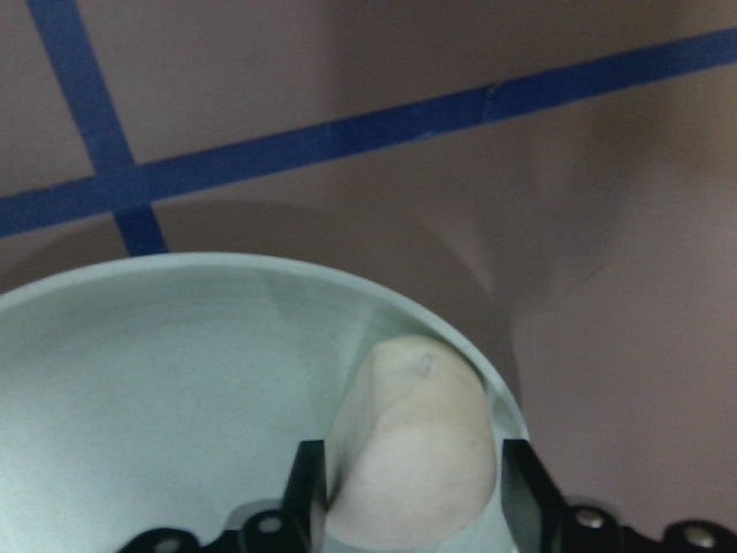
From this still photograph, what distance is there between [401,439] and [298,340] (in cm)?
4.4

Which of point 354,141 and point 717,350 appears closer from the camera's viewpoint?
point 354,141

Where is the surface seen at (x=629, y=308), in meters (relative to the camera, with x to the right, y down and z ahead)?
(0.088, 0.011, 0.184)

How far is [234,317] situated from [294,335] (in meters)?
0.018

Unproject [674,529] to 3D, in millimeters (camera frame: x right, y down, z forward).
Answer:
(60, 50, 105)

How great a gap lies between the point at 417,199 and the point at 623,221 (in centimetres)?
6.9

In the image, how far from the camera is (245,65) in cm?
12.9

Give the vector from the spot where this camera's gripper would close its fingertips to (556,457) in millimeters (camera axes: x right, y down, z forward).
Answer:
(59, 12, 46)

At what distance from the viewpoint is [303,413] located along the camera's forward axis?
0.170 meters

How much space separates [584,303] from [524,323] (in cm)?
2.2

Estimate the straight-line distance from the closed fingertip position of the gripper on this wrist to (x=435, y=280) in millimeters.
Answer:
57

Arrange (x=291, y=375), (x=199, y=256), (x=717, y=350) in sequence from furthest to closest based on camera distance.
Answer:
(x=717, y=350) → (x=291, y=375) → (x=199, y=256)

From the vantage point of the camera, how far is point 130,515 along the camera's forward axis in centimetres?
17.4

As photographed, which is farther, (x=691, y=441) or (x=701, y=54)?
(x=691, y=441)

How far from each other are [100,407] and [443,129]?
0.415ft

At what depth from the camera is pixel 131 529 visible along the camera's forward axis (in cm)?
17.6

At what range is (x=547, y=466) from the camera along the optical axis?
208 mm

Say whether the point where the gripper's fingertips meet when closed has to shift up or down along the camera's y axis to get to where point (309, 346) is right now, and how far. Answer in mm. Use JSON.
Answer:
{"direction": "up", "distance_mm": 37}

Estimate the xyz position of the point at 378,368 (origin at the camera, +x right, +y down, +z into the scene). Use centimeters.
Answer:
(0.1, 2.5, 14.4)

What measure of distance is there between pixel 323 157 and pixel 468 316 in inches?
2.73

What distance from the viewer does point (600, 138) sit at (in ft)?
0.511

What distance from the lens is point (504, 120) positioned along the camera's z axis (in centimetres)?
14.8

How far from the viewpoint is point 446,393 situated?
13.6cm

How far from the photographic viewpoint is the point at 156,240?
0.466 feet

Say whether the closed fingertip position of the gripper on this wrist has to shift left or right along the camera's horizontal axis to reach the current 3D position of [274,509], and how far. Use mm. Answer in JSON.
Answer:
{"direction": "left", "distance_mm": 33}

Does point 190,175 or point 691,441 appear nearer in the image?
point 190,175

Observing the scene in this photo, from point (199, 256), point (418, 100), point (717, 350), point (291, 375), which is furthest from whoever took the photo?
point (717, 350)
